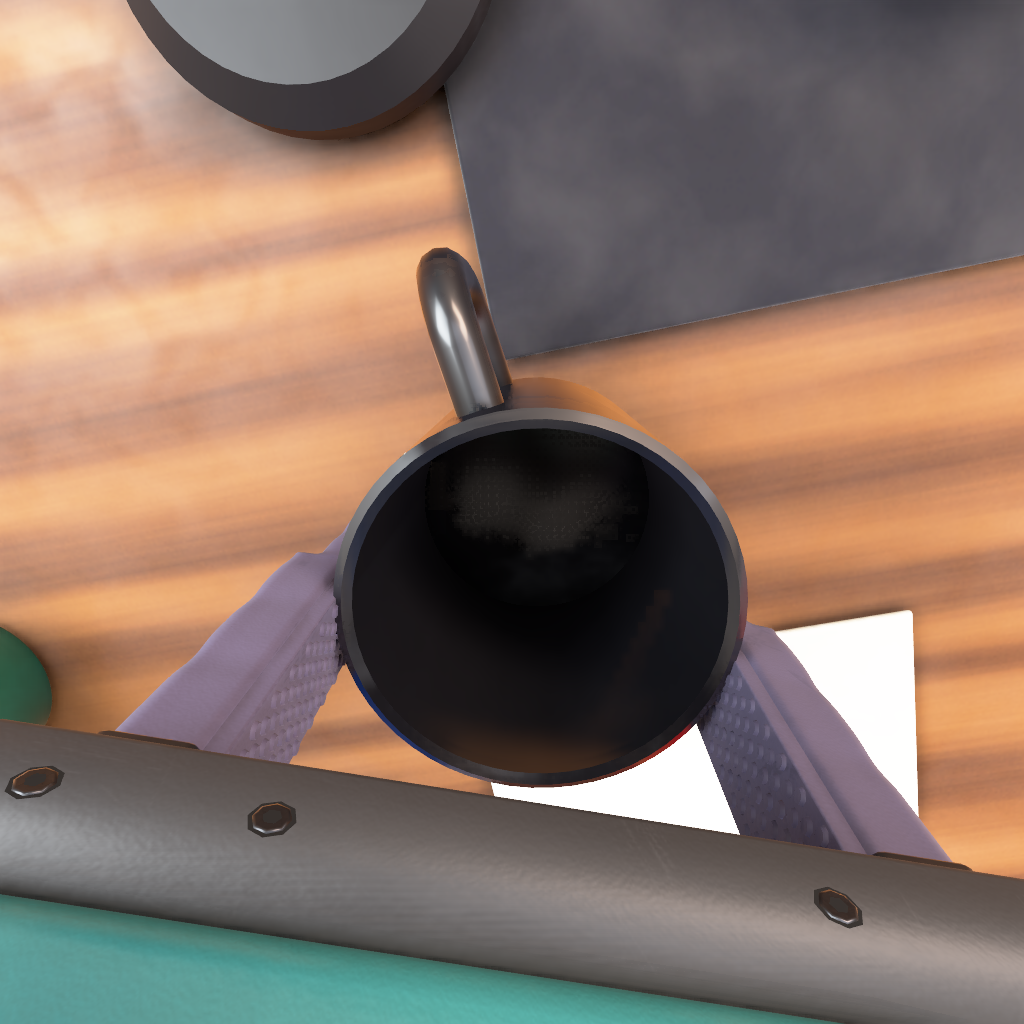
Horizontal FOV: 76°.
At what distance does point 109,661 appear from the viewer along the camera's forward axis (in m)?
0.282

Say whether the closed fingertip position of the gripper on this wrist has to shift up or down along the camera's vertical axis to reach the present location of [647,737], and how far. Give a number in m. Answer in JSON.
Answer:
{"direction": "down", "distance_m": 0.034}

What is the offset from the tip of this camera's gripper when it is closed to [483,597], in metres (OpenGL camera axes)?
(-0.016, -0.012, -0.024)

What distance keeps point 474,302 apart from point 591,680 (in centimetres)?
10.9

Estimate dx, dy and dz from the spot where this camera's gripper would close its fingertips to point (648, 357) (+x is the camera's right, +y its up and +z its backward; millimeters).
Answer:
(44, 73, -31)

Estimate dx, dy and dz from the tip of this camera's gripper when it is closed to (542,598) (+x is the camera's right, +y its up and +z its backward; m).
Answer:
(0.005, -0.013, -0.026)

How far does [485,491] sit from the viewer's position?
0.732ft

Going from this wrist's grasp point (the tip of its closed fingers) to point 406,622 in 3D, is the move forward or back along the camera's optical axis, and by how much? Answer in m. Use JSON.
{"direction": "back", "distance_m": 0.030}

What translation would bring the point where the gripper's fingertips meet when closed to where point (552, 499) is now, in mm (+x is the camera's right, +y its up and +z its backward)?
(8, 22, -16)

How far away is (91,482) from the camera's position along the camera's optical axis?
0.848 feet

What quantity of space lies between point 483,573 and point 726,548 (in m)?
0.112

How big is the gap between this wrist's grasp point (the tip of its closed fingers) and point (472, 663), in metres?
0.036

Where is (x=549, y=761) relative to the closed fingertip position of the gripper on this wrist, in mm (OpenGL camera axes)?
(3, -41, 52)

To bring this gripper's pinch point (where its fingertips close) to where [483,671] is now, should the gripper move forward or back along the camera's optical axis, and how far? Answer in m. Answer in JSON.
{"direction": "back", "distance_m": 0.019}

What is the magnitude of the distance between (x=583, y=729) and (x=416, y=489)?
8.7cm

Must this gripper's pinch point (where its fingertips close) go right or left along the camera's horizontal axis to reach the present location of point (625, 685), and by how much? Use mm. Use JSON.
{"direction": "right", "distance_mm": 24}

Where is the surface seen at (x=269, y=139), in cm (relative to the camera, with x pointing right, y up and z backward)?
(-8.1, 12.5, -22.1)

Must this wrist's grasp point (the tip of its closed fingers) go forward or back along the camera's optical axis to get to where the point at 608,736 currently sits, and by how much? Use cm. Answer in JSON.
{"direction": "back", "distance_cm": 4.9}

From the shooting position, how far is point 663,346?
0.237 metres

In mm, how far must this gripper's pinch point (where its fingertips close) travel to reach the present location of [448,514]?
37
